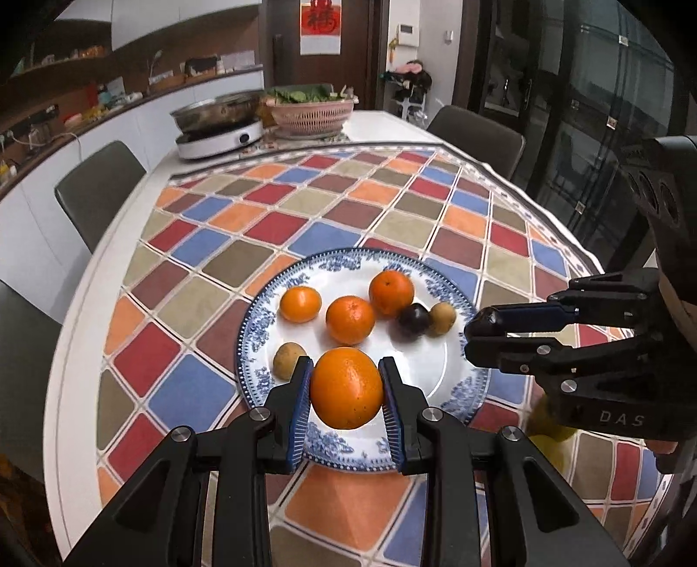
Prompt: Give an estimate of the distance between point x=317, y=332 and point x=275, y=457. Answer in inches.
Response: 6.7 inches.

Prompt: how far away is point x=152, y=263 from point x=397, y=134
Answer in inches.
Response: 28.4 inches.

Prompt: What distance separates point x=485, y=366 from the camera? Answer in inches.
Response: 5.1 inches.

Prompt: Please report the distance between the lens and point x=317, y=332. Answer in inches.
Response: 9.2 inches.

Prompt: Of the two, point x=152, y=263 and point x=397, y=134, which one is farther back?
Response: Point x=397, y=134.

